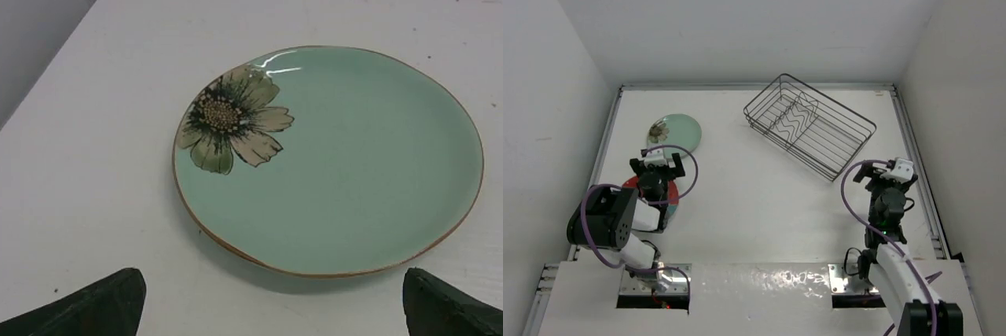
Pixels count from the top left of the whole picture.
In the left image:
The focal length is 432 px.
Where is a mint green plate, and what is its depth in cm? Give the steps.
Location: (339, 170)
Opposite edges: (173, 161), (483, 161)
Span in pixels = 483 - 173 = 310 px
True span: about 19.7 cm
Depth = focal length * true span / span in pixels = 432 * 19.7 / 310 = 27.5 cm
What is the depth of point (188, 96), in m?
0.341
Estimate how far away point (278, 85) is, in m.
0.334
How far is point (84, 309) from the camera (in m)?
0.108
